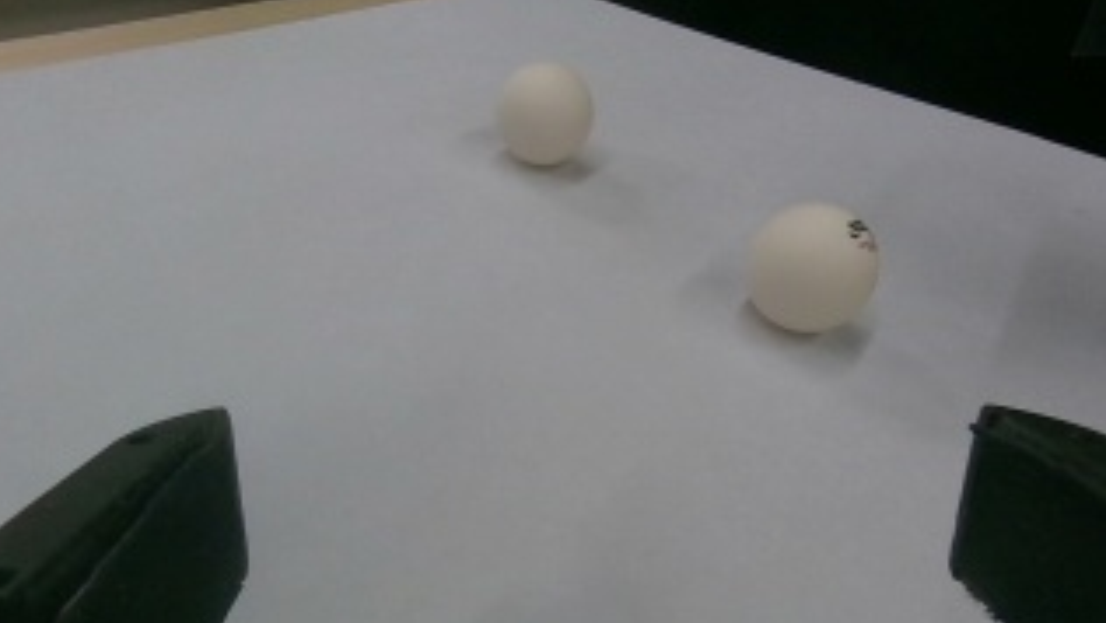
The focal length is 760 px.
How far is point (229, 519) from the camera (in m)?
0.077
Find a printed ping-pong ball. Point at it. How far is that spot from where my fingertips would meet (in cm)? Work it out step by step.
Where the fingertips would meet: at (587, 432), depth ≈ 11.2 cm
Printed ping-pong ball: at (813, 271), depth ≈ 22.1 cm
Ahead = object depth - fingertip depth = 22.1 - 11.2 = 10.9 cm
Right of the fingertips ≈ 7.7 cm
Down from the fingertips ≈ -4.1 cm
Straight-line distance = √(ahead² + right² + down²) = √(10.9² + 7.7² + (-4.1)²) = 14.0 cm
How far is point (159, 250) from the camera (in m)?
0.239
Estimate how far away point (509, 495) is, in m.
0.179
